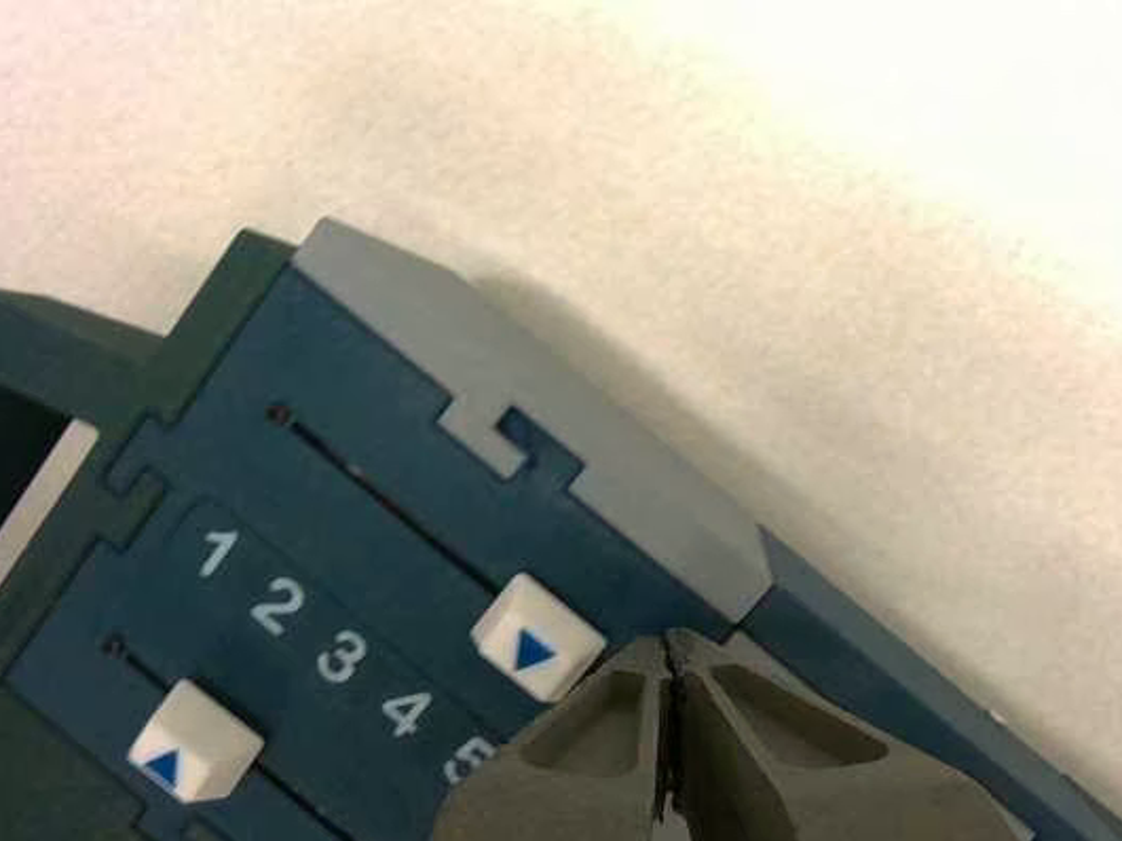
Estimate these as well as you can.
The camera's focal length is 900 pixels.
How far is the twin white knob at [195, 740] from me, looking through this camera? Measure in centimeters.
approximately 15.3 centimeters
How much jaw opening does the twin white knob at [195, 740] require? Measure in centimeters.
approximately 1.9 centimeters
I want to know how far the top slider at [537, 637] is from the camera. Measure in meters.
approximately 0.143 meters
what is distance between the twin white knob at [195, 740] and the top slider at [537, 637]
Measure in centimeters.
approximately 6.4 centimeters
